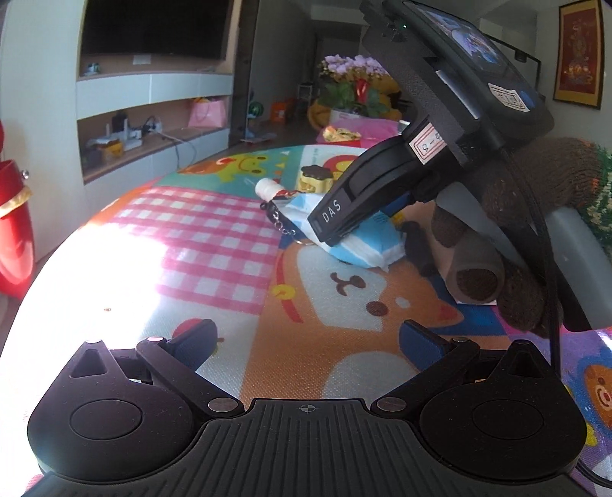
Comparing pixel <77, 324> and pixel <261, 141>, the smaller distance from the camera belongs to pixel <77, 324>.
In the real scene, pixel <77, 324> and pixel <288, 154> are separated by 0.392 m, point to point.
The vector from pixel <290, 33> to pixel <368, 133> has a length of 3.972 m.
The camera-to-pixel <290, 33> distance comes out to 3.502 m.
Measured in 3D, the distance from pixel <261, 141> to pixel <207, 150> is 0.859 m.
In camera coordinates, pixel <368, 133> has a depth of 0.930 m.
